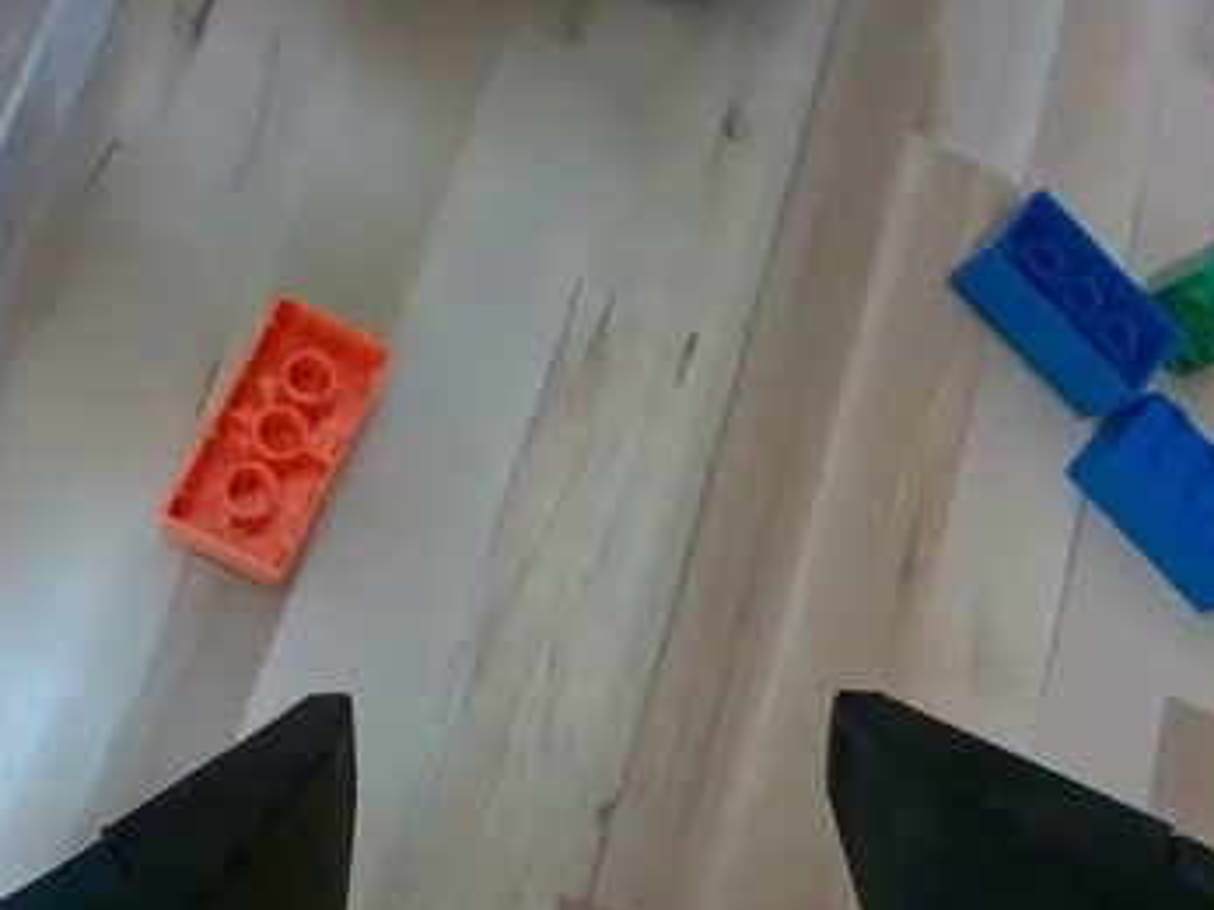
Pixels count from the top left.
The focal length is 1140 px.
[request] Am I right that the orange block @ (285, 425) is wider than 5.6 centimeters? True or false?
[reply] false
[request] Camera-to-orange block @ (285, 425) range?
[reply] 27.6 centimeters
[request] What is the real-world size of the orange block @ (285, 425) at its longest?
[reply] 6.6 centimeters
